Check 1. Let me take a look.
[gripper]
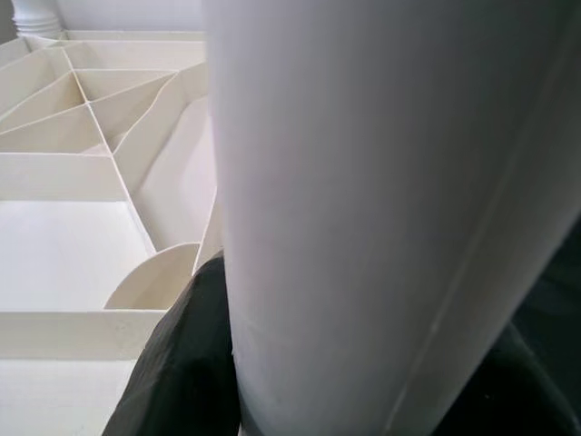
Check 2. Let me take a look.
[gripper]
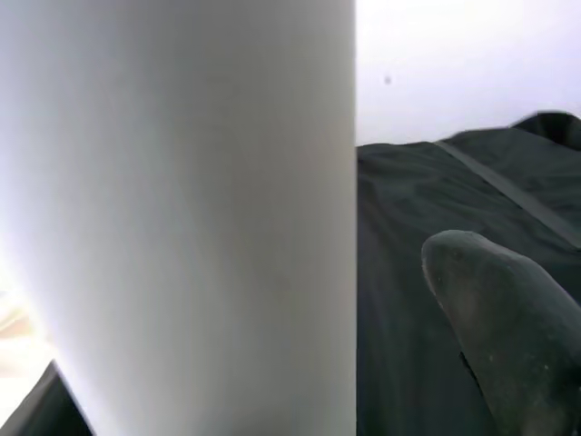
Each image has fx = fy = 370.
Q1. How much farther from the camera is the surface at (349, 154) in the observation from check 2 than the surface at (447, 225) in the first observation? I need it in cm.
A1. 2.6 centimeters.

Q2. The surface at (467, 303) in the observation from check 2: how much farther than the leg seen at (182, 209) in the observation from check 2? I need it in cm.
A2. 2.3 centimeters.

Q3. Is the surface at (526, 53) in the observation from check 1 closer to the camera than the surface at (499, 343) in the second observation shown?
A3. Yep.

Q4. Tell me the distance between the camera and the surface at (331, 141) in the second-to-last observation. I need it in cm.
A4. 4.4 centimeters.

